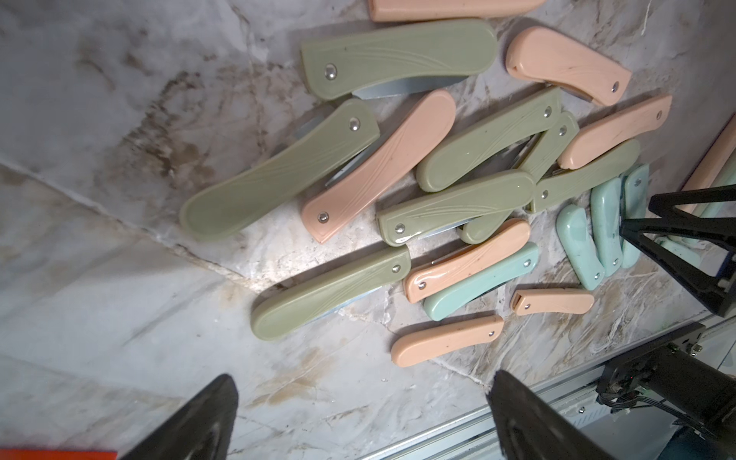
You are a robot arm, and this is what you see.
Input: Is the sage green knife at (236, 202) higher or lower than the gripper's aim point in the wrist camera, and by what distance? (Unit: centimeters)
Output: Up: 5.0 centimeters.
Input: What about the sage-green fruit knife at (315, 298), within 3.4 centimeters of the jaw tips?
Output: Nope.
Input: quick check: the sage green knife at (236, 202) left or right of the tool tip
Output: Left.
